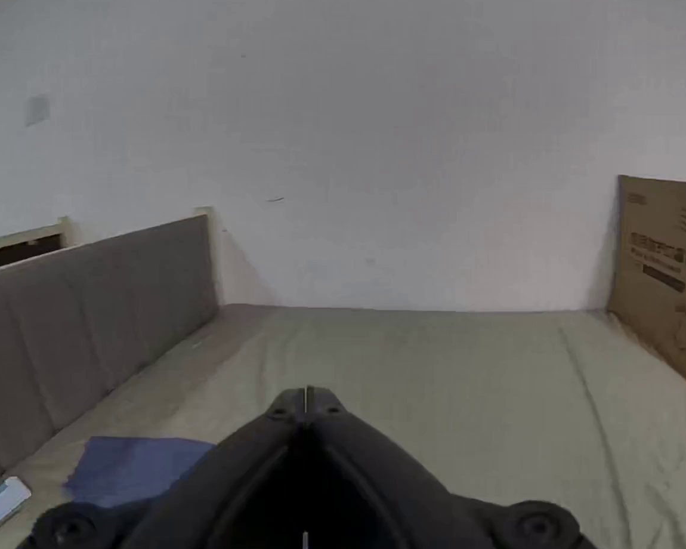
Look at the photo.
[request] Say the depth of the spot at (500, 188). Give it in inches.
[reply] 40.2in.
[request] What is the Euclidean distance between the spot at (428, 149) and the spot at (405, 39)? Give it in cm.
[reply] Close to 37.6cm.
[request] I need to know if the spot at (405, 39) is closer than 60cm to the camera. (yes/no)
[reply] No.
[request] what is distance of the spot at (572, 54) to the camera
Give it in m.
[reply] 0.833m or so.
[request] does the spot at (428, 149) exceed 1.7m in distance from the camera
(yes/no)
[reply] No.
